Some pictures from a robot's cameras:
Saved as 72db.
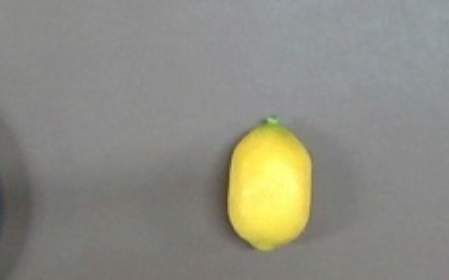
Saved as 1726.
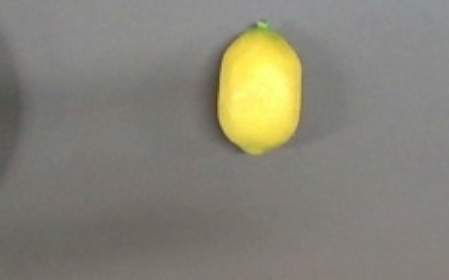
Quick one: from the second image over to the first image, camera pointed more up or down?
up
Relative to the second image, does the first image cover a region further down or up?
up
